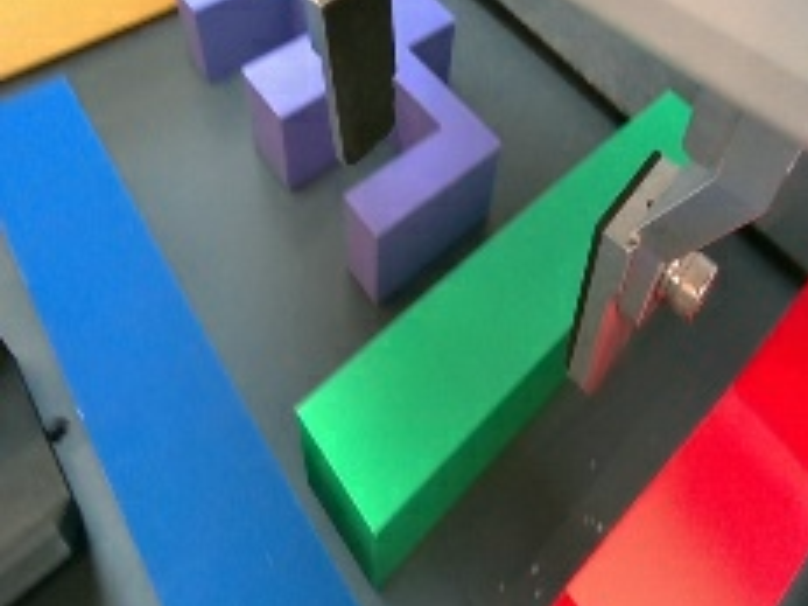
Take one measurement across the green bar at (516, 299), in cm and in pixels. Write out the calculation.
Actual size ≈ 19.8 cm
Edges: (327, 511), (687, 110)
Size in pixels = √((687 - 327)² + (511 - 110)²) = 539 px
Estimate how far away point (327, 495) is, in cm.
17.2
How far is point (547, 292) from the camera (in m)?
0.186
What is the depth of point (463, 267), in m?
0.187
